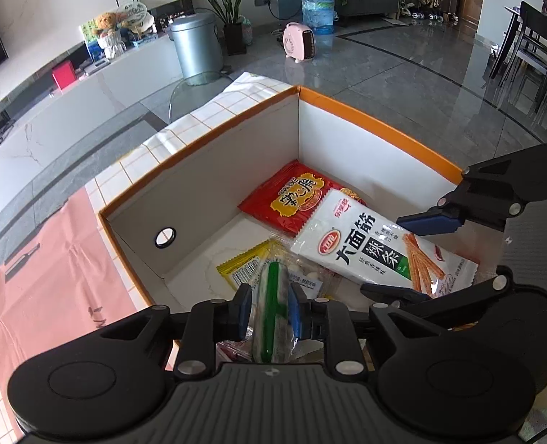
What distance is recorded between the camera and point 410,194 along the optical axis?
0.756 feet

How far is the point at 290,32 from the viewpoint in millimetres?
1304

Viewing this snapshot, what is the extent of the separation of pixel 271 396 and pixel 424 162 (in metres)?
0.212

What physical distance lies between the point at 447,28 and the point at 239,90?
4.116 metres

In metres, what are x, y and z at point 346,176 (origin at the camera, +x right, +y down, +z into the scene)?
(0.080, -0.051, 0.288)

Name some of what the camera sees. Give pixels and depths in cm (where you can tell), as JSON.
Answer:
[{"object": "yellow packet", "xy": [241, 270]}, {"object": "narrow green-and-white packet", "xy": [272, 309]}, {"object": "pink heater", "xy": [299, 43], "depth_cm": 132.4}, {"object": "white spicy-strip packet", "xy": [371, 248]}, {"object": "orange-rimmed white box", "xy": [369, 121], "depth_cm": 21.2}, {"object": "metal bin", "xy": [197, 46], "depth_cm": 116.6}]

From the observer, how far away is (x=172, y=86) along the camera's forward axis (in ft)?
4.512

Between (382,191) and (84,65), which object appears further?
(84,65)

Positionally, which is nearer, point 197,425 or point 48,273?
point 197,425

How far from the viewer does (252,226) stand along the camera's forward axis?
0.905 feet

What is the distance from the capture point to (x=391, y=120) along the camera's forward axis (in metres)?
1.052

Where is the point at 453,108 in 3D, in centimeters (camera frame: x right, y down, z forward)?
(97.6, -61.9, 112.7)

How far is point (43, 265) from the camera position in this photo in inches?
10.32

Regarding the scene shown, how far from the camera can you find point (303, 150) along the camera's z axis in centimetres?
30.9

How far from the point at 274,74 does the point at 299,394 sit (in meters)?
1.560

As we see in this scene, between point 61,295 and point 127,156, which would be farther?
point 127,156

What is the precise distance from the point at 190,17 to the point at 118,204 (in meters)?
1.455

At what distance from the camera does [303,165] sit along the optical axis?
305 mm
